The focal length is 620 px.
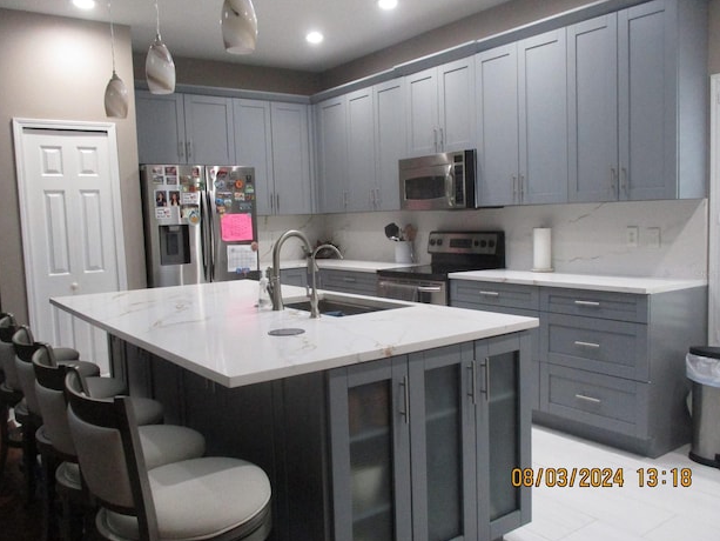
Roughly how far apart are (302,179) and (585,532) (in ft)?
13.6

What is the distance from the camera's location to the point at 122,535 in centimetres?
158

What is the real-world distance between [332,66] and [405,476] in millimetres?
4872

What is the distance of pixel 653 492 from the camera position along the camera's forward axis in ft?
9.38

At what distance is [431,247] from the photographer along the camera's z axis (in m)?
5.02

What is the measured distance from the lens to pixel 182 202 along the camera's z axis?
15.7 ft

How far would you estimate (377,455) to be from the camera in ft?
6.45

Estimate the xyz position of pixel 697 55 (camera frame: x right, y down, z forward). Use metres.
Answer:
(1.76, -1.12, 3.24)

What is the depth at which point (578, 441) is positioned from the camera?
3473 mm

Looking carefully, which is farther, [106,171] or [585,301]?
[106,171]

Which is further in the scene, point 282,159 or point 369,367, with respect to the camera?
point 282,159

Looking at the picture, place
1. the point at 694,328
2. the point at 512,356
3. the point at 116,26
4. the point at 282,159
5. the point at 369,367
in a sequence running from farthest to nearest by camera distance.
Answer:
the point at 282,159, the point at 116,26, the point at 694,328, the point at 512,356, the point at 369,367

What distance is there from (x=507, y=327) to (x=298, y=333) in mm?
750

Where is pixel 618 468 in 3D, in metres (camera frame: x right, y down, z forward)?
(1.30, 0.99, 3.09)

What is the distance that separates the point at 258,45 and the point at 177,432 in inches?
156

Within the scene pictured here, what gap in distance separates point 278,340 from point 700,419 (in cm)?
230

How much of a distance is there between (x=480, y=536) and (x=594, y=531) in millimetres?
614

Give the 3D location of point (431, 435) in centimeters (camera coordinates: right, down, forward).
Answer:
(25, 56, 211)

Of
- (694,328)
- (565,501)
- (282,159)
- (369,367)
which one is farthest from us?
(282,159)

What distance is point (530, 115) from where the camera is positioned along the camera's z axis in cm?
388

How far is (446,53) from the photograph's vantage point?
14.4 ft

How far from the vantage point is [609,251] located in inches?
150

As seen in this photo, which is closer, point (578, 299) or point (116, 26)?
point (578, 299)
